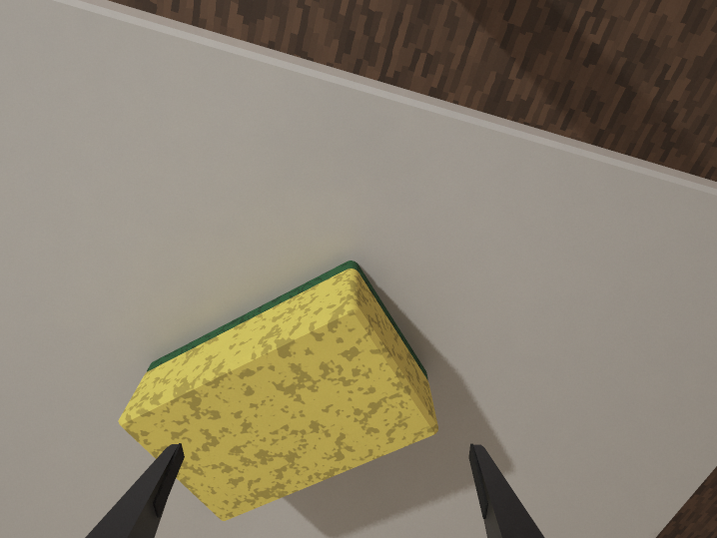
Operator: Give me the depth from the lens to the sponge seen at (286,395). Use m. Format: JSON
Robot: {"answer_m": 0.183}
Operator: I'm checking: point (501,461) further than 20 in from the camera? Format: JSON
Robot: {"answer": false}
